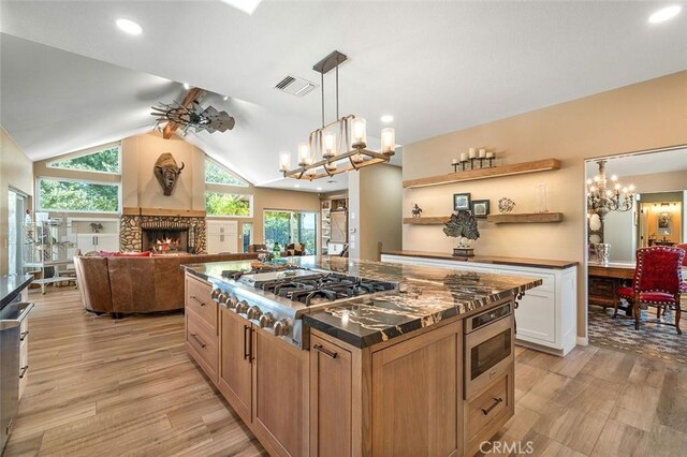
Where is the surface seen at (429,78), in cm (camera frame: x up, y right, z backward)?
(144, 83, -300)

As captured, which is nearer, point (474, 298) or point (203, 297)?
point (474, 298)

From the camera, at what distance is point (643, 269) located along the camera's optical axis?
3.79 m

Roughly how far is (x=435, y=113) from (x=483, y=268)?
1962 millimetres

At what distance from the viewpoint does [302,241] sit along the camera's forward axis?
37.6 feet

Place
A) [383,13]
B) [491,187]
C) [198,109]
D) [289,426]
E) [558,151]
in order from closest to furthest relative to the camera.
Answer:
[289,426]
[383,13]
[558,151]
[491,187]
[198,109]

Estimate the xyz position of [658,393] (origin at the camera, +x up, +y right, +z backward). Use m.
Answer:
(-1.26, 2.40, -2.37)

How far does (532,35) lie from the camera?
2.34 metres

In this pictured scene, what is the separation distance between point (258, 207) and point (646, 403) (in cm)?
946

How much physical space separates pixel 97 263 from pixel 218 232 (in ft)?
16.6

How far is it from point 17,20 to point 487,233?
493 cm

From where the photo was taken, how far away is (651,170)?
619cm

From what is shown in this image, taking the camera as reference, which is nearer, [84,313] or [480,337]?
[480,337]

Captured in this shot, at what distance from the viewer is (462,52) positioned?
256 centimetres

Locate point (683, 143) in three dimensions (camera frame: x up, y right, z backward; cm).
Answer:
(77, 305, -280)

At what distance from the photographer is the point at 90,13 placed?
208 centimetres

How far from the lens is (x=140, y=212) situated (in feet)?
26.2

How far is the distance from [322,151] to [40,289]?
7.38 m

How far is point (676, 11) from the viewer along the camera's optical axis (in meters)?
2.07

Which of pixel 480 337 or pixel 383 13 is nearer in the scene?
pixel 480 337

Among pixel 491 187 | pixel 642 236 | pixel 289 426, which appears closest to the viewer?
pixel 289 426

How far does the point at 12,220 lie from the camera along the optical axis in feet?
19.2

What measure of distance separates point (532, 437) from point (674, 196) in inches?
304
